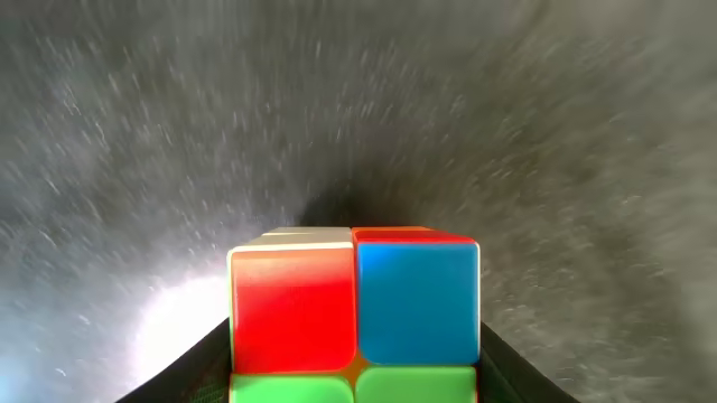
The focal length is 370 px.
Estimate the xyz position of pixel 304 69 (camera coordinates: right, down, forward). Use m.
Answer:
(-0.020, -0.053, 0.143)

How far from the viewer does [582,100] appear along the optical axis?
0.486 ft

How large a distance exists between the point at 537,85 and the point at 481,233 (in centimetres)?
6.4

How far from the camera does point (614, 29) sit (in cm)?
15.0

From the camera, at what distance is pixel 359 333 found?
0.237 ft

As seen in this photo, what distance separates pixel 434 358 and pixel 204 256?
97 millimetres

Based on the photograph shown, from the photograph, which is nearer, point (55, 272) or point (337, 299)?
point (337, 299)

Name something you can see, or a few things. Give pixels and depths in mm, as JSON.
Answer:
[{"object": "multicoloured puzzle cube", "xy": [353, 314], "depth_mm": 72}]

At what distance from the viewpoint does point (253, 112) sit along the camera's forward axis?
141mm

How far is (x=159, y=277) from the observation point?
13.6 centimetres

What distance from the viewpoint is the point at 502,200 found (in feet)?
0.473

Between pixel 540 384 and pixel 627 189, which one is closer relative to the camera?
pixel 540 384

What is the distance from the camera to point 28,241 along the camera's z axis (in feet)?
0.439

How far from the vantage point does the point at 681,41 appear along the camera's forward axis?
15.2 cm

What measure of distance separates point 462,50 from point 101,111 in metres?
0.141

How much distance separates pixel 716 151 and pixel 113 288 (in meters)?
0.244

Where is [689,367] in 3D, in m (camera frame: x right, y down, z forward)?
(0.132, 0.064, 0.144)

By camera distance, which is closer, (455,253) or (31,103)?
(455,253)
